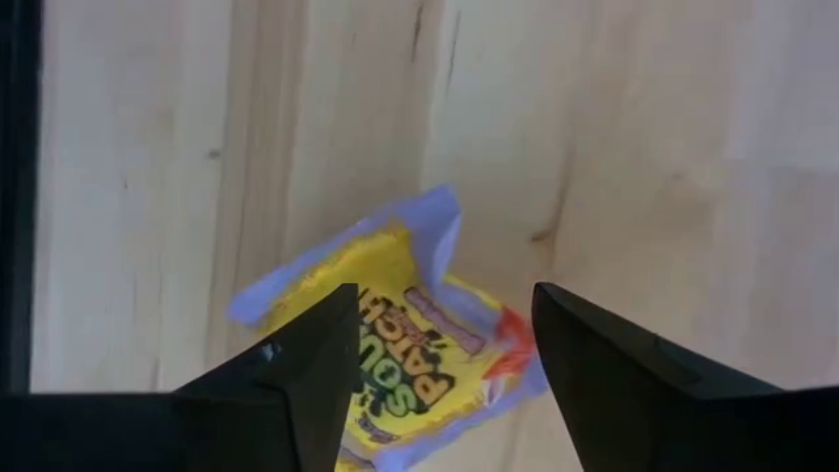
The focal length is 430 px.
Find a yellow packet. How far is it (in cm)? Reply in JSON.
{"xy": [392, 354], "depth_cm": 12.0}
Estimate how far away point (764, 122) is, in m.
0.12
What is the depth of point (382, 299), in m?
0.12
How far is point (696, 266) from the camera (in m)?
0.13
